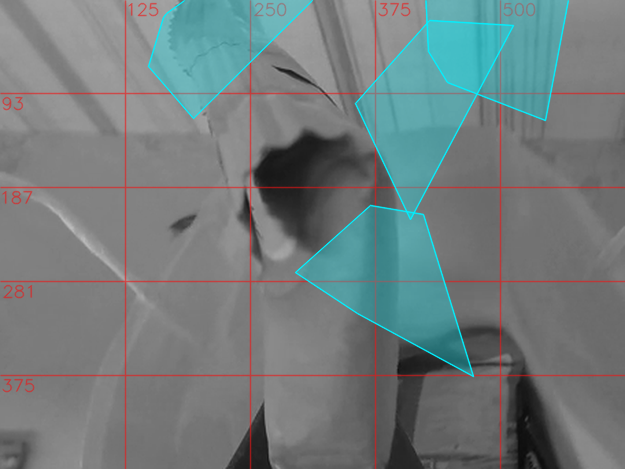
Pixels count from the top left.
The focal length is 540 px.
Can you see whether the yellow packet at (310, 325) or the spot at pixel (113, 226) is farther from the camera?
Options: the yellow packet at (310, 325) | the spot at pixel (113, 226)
the spot at pixel (113, 226)
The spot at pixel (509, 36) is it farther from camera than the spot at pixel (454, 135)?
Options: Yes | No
Yes
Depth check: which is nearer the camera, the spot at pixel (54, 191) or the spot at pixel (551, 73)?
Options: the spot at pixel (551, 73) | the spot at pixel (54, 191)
the spot at pixel (551, 73)
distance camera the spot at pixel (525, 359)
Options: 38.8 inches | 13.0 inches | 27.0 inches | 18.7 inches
13.0 inches
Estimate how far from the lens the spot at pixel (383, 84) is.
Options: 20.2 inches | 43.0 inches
20.2 inches
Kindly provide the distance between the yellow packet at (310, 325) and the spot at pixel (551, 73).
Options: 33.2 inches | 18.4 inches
18.4 inches
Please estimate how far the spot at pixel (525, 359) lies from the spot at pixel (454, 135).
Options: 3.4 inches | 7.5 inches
7.5 inches
